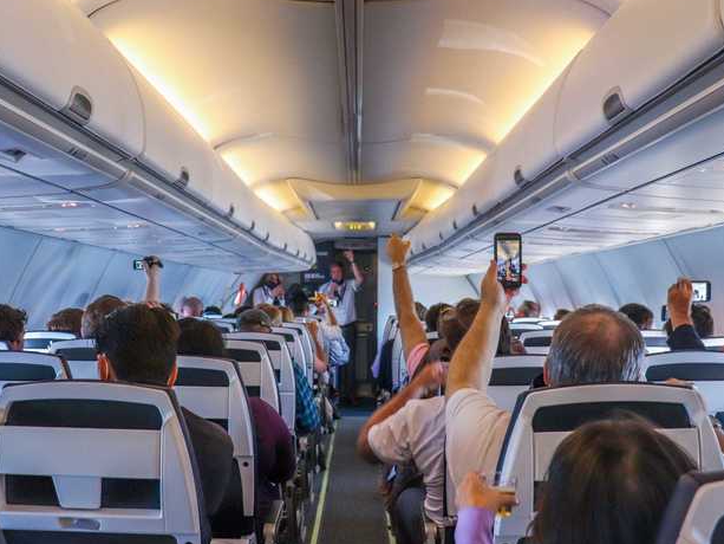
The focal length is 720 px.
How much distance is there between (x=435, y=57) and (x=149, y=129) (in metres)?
2.33

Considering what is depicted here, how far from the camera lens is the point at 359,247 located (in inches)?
666

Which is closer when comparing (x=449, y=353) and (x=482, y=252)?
(x=449, y=353)

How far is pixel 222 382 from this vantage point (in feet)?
11.8

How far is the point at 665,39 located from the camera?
9.90 feet

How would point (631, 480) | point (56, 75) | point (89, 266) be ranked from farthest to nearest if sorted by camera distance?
point (89, 266) > point (56, 75) > point (631, 480)

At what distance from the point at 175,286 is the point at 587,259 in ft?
28.6

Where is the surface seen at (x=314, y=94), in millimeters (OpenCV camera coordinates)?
(-444, -1670, 6785)

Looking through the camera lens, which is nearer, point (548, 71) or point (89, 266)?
point (548, 71)

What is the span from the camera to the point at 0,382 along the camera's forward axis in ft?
12.6

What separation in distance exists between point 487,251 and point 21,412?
1005 centimetres

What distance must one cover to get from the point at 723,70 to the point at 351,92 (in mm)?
3774

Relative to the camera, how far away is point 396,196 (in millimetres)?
12080

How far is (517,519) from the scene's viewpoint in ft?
7.60

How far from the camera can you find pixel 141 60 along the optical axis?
5809mm

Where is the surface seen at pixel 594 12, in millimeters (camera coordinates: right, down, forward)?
(1542, -1718, 4812)

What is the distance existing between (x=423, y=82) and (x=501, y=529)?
4.88 m

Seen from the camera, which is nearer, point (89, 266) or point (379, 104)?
point (379, 104)

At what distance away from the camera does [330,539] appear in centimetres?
636

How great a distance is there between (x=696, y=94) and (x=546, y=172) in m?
2.35

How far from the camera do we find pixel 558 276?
1542 centimetres

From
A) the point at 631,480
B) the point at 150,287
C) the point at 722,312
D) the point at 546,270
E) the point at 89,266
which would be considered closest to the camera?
the point at 631,480

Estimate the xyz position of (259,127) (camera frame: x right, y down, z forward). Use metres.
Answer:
(-1.17, -1.65, 8.24)
